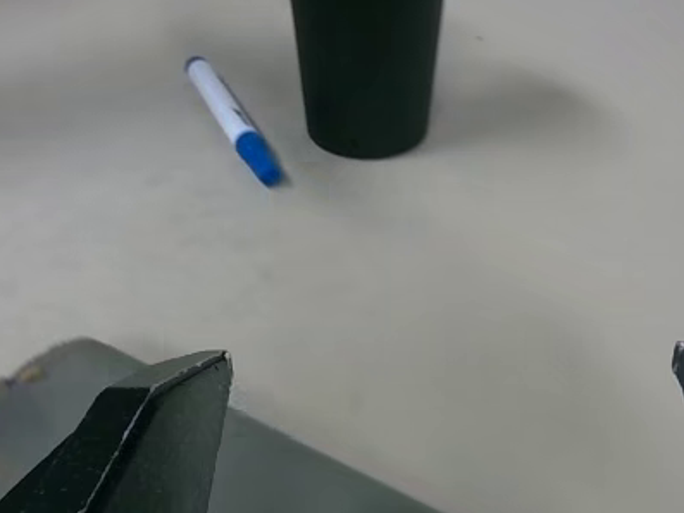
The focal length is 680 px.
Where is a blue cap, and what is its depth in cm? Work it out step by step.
Location: (252, 145)
Edge pixels: (241, 134), (279, 182)
Span in the image = sqrt((279 - 241)^2 + (182 - 134)^2) = 61 px
Actual span: about 2.5 cm
Depth = focal length * actual span / span in the image = 680 * 2.5 / 61 = 27.9 cm
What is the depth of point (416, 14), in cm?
26.5
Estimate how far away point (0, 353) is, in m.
0.217
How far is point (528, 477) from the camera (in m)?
0.185
